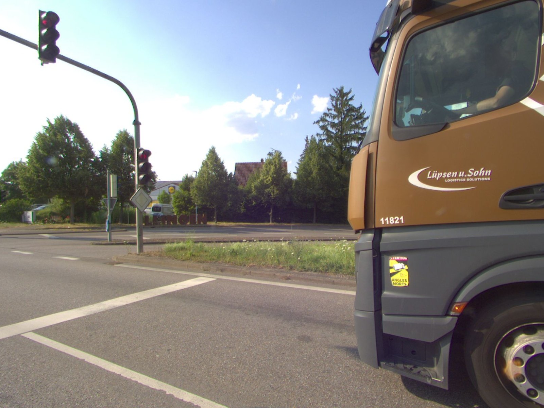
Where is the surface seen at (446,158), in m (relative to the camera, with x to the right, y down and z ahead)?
(1.27, -0.32, 2.50)

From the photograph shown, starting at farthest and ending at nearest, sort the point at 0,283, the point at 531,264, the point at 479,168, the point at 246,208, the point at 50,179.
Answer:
the point at 246,208, the point at 50,179, the point at 0,283, the point at 479,168, the point at 531,264

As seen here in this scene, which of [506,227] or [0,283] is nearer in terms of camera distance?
[506,227]

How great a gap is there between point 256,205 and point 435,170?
39.6 metres

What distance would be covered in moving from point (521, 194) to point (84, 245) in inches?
674

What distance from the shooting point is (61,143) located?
28.9 metres

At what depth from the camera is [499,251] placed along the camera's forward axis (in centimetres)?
231

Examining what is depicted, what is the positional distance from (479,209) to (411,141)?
2.22ft

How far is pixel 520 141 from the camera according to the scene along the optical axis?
90.0 inches

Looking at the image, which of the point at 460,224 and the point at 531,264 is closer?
the point at 531,264

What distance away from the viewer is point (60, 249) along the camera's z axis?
1338 cm

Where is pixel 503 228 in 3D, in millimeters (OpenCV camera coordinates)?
(1567, 164, 2333)

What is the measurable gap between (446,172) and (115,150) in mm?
34124

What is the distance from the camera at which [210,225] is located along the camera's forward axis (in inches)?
1381

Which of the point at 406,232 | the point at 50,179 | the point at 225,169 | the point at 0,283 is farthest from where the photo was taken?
the point at 225,169

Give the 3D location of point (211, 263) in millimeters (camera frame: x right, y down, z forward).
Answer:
(-1621, 1524, 8819)

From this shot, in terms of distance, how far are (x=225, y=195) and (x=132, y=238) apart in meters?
17.7

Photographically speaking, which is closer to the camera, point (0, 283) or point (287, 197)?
point (0, 283)

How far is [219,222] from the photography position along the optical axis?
1496 inches

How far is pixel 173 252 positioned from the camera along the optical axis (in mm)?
10324

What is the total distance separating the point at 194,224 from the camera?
116 ft

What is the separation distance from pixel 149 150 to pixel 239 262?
15.7 feet

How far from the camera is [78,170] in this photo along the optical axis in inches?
1143
